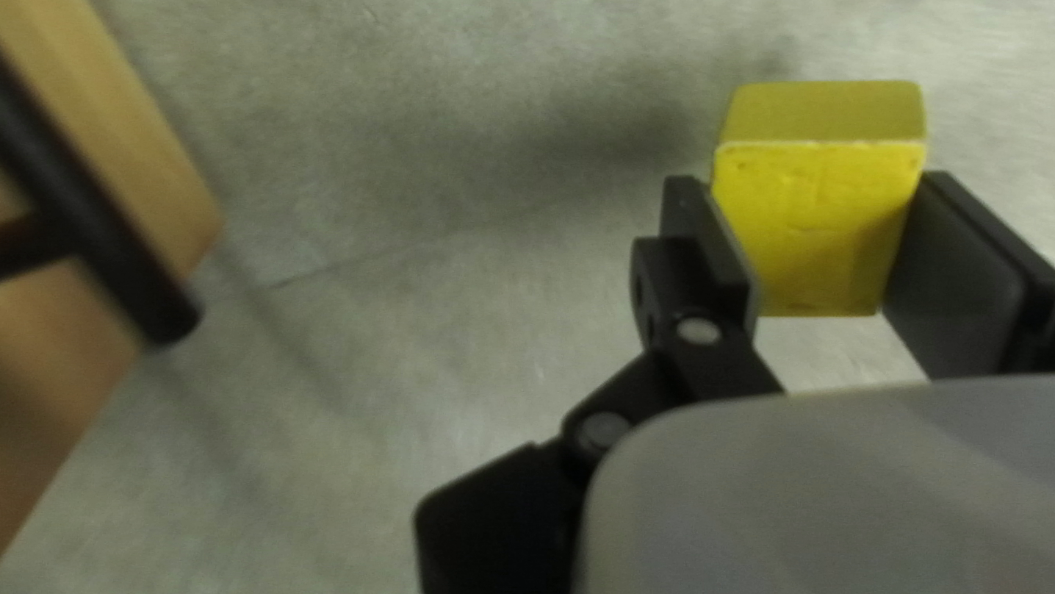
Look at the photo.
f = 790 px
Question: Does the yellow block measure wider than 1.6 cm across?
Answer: yes

